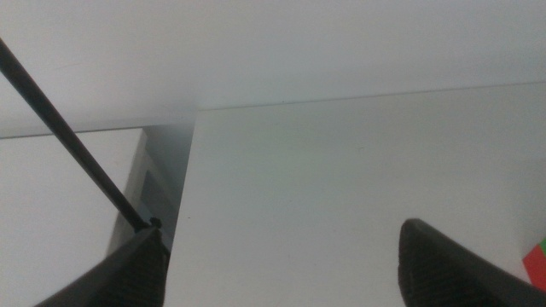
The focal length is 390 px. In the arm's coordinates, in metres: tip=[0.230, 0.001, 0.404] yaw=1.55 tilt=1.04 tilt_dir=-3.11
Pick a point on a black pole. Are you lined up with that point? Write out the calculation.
Black pole: at (12, 68)
Going straight down, the gripper lands: below the picture
Offset right in the picture ≈ -0.247 m
Offset up in the picture ≈ 0.233 m
Picture right, in the arm's axes = (cos(yaw), sin(yaw)) = (cos(1.55), sin(1.55)) = (0.021, 1.000)
Picture up, in the arm's axes = (-sin(yaw), cos(yaw)) = (-1.000, 0.021)
Move = offset right × picture right + offset up × picture up = -0.247 × (0.021, 1.000) + 0.233 × (-1.000, 0.021) = (-0.238, -0.242) m
New position = tip + move = (0.230, 0.001) + (-0.238, -0.242) = (-0.008, -0.241) m
Distance to move = √((-0.238)² + (-0.242)²) = 0.339 m
Lined up (within 0.02 m)? 0.339 ≥ 0.02, so no
